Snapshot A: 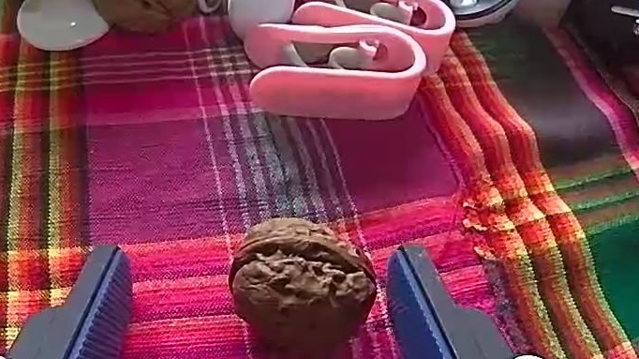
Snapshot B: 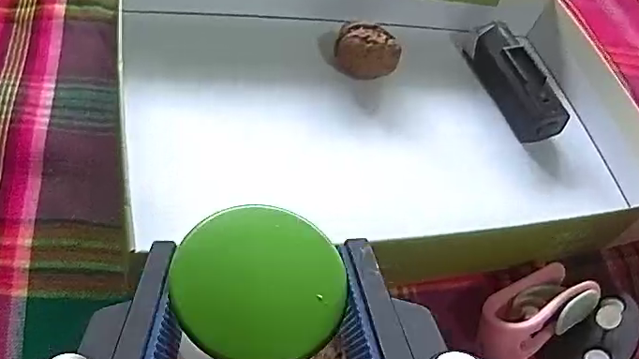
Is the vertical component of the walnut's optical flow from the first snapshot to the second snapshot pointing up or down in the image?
up
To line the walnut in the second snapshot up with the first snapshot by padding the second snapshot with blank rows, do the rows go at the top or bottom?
top
